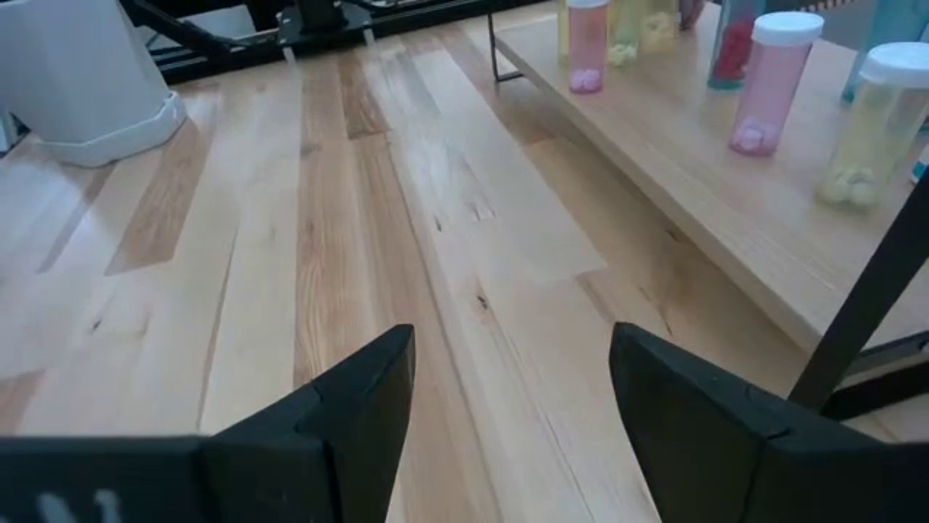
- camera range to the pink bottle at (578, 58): 31.2 centimeters
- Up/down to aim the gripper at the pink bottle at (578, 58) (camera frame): Up
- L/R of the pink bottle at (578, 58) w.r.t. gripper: Right
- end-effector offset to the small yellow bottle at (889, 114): Right 14.6 centimeters, up 4.7 centimeters, forward 8.9 centimeters
